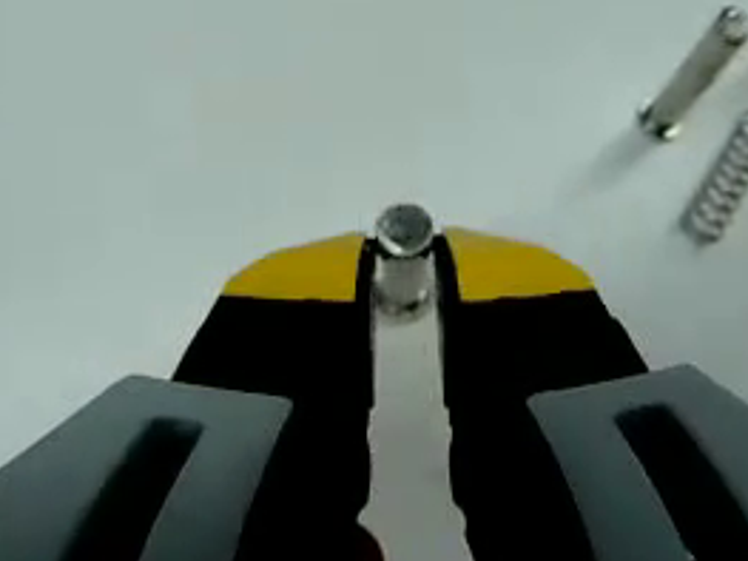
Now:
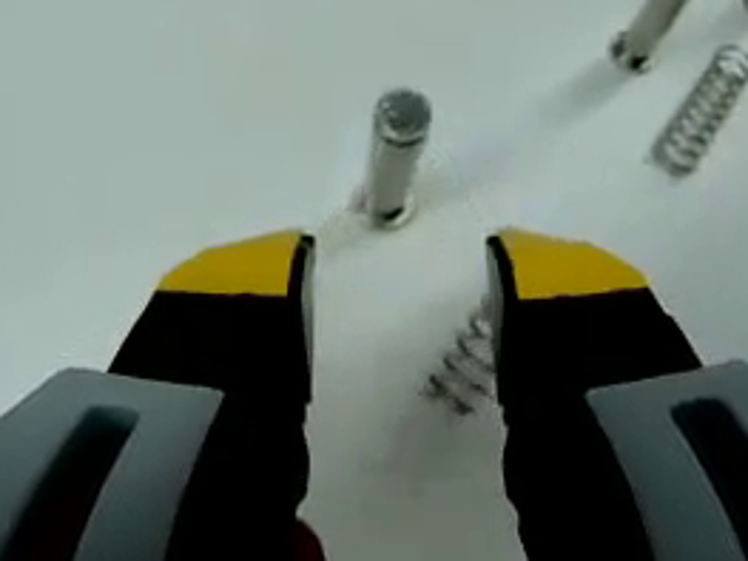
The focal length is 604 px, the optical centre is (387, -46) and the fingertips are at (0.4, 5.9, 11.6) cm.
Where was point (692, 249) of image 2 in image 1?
[721, 314]
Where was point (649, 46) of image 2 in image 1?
[676, 116]
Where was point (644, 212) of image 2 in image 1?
[672, 281]
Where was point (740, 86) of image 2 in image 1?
out of view
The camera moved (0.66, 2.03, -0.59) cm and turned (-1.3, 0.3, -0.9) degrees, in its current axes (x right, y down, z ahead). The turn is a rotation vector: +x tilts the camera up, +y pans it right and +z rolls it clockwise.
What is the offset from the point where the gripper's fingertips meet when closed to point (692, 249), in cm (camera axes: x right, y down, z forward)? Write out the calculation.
Match in image 1: (721, 314)
Lens distortion: too large to triangulate
Depth ≈ 15.2 cm
Right of the camera ≈ 9.3 cm
Down from the camera ≈ 9.0 cm
From the fingertips = (right, down, depth) - fingertips = (9.3, 9.0, 15.2) - (0.4, 5.9, 11.6) = (8.9, 3.1, 3.6) cm
Would closing now pinch that exact spot? no
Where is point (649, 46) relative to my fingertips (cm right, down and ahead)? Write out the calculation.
Match in image 1: (676, 116)
Lens distortion: too large to triangulate
Depth ≈ 18.5 cm
Right of the camera ≈ 8.7 cm
Down from the camera ≈ 3.1 cm
From the fingertips = (right, down, depth) - fingertips = (8.7, 3.1, 18.5) - (0.4, 5.9, 11.6) = (8.3, -2.8, 6.9) cm
Would closing now pinch that exact spot? no
